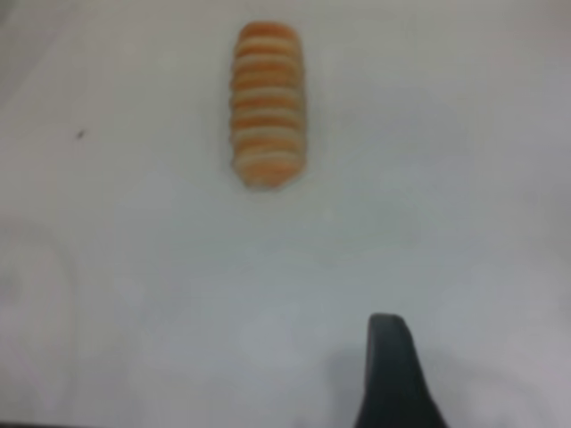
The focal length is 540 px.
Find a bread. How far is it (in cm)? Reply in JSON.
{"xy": [268, 94], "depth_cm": 44.0}
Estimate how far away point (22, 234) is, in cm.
45.5
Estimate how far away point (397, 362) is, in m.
0.101
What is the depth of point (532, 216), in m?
0.452
